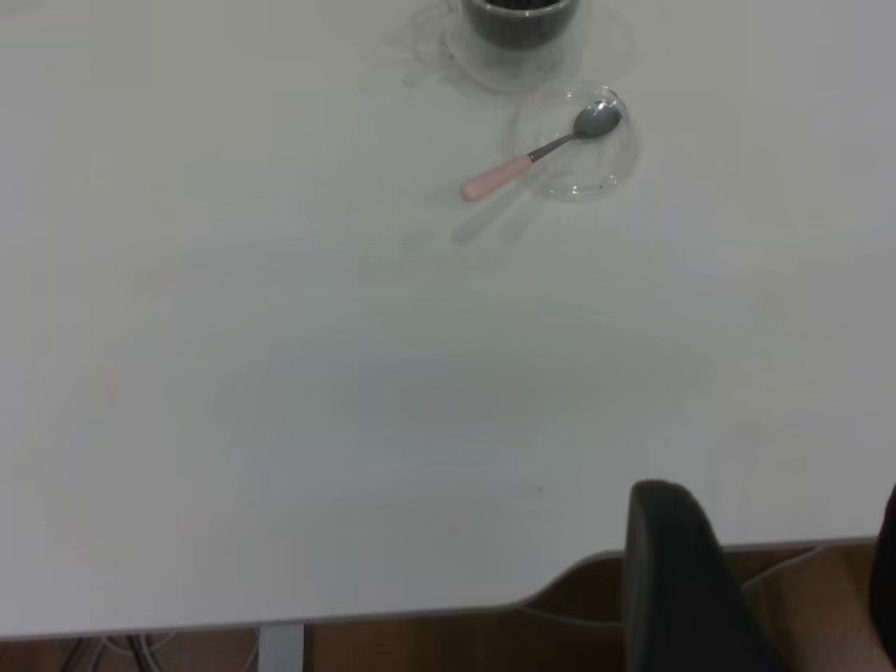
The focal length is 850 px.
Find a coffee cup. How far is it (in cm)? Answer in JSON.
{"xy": [521, 28], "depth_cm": 54.3}
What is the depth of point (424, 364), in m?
0.505
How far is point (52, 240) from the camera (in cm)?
54.2
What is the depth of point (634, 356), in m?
0.506
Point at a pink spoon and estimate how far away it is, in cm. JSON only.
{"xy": [539, 157], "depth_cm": 56.3}
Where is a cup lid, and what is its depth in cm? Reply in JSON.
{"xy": [595, 171], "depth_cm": 56.0}
